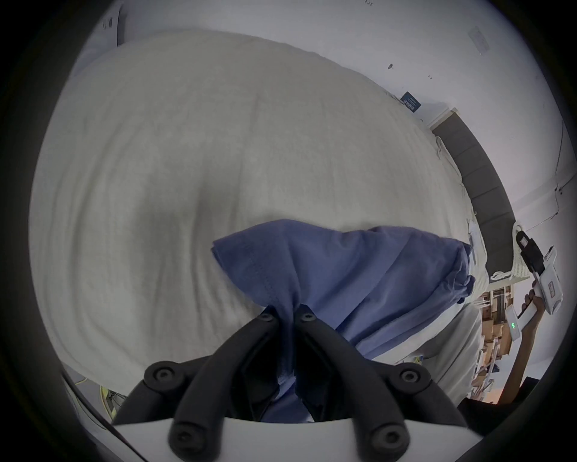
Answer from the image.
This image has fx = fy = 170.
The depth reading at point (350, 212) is 20.6 cm.
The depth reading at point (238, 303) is 12.9 cm.
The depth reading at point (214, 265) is 13.0 cm.
